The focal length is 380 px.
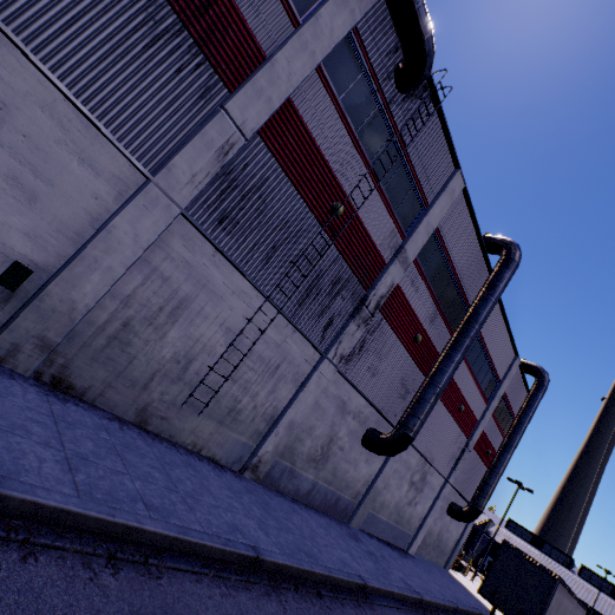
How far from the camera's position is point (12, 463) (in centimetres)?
502

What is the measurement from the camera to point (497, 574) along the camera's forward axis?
17.6 meters

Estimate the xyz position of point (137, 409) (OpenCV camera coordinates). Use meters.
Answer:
(-4.43, 2.68, 10.03)

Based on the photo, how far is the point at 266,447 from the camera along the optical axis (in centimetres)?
1294

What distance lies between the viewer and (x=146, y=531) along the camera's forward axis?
18.6ft

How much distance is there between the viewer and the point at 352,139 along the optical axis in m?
12.4

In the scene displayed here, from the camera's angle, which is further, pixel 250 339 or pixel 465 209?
pixel 465 209

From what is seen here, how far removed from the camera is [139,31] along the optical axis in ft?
26.8

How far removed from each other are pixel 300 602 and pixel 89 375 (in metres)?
6.81

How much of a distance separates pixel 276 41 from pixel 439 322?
13.6 meters

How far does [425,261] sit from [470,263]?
3.83 m

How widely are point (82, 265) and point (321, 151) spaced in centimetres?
737

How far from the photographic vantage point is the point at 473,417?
24225 millimetres

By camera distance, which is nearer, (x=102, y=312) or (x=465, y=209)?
(x=102, y=312)

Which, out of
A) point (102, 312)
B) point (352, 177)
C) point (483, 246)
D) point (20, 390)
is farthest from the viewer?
point (483, 246)

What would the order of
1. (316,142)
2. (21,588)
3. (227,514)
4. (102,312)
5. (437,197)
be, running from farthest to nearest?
(437,197)
(316,142)
(102,312)
(227,514)
(21,588)

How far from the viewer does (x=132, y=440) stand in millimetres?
8746

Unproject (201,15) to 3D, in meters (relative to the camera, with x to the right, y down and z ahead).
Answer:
(-2.36, -6.55, 8.82)

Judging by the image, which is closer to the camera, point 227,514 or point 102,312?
point 227,514

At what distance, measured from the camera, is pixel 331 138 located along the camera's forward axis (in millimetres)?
11833

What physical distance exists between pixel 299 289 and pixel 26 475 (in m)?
8.66

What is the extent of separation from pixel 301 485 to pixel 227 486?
218 inches

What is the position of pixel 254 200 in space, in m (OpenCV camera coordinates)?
(-1.45, -2.98, 10.71)
